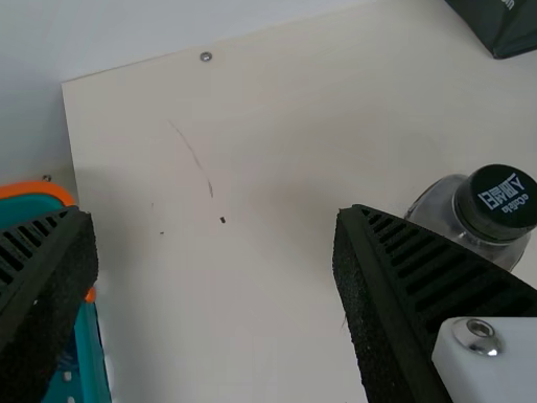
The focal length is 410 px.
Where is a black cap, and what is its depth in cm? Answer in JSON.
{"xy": [498, 202], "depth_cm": 20.7}
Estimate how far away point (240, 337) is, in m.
0.337
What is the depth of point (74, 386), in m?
0.375
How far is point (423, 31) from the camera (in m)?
0.491
